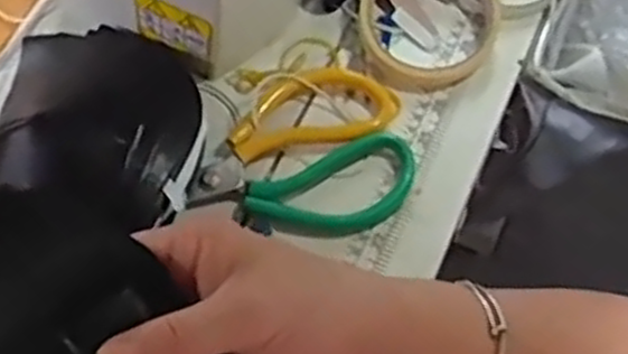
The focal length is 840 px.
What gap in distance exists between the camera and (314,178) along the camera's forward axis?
50.2cm

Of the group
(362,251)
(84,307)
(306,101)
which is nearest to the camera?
(84,307)

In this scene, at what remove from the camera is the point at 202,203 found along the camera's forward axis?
47.9 cm

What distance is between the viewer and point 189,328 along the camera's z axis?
0.996 ft

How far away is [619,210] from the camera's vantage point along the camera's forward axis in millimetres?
1437

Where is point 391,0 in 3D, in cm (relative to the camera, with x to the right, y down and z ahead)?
(5.0, -11.5, 55.0)

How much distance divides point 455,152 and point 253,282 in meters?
0.269

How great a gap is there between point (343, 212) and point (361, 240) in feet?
0.089

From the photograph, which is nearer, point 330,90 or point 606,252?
point 330,90

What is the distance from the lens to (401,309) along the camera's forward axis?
0.350 meters

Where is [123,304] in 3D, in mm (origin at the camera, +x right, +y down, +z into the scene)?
(-71, 47, 310)

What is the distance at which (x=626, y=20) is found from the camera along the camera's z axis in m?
0.601

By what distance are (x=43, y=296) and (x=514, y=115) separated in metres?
0.359

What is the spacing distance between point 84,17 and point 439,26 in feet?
0.741

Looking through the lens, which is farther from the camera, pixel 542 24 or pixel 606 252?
pixel 606 252

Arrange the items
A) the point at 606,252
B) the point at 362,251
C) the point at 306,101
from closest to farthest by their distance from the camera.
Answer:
the point at 362,251, the point at 306,101, the point at 606,252

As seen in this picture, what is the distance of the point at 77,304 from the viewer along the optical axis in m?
0.304

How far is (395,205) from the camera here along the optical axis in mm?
490

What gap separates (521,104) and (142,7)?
0.252 m

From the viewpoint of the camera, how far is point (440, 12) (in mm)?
556

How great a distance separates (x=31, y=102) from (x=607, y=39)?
37.8 cm

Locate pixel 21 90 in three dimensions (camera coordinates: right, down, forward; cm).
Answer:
(-16.4, -4.9, 47.0)

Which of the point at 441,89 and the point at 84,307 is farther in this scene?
the point at 441,89
